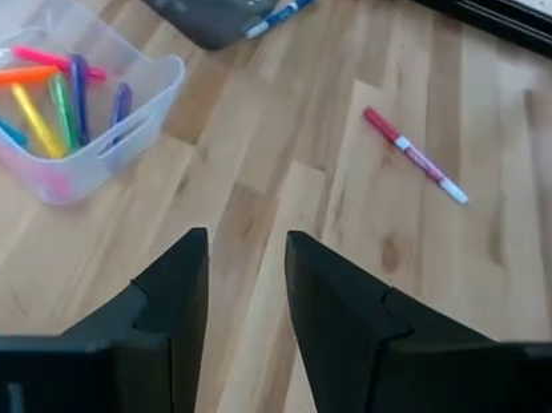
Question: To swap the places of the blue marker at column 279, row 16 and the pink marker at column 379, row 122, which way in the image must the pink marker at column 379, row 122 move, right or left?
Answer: Left.

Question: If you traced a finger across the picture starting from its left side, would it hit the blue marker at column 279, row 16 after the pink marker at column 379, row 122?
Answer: No.

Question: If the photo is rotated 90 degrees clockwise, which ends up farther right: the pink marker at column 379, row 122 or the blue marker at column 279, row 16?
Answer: The blue marker.

